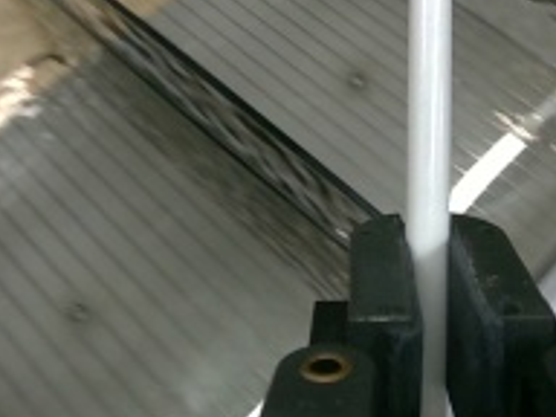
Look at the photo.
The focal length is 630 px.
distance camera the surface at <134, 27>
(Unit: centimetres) approx. 24.5 centimetres
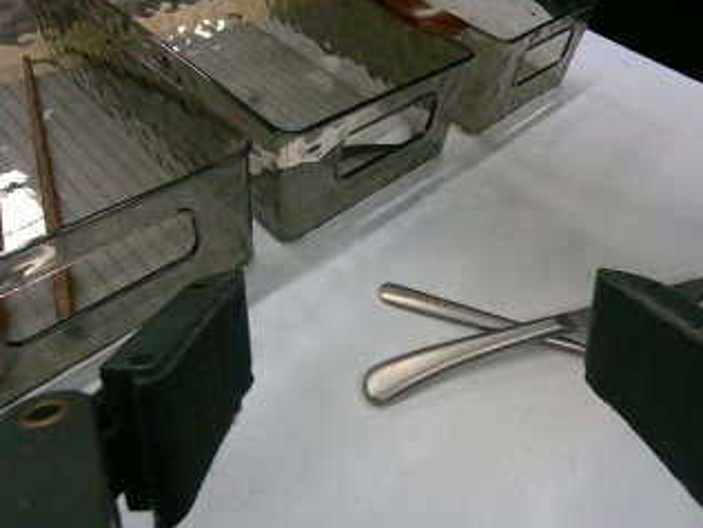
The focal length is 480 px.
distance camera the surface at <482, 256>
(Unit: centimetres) approx. 29.1 centimetres
